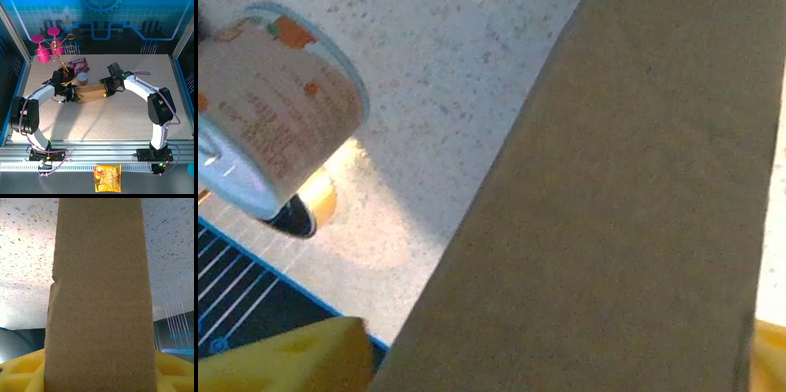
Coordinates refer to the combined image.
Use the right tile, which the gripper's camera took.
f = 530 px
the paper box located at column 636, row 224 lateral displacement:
Right: 1.3 cm.
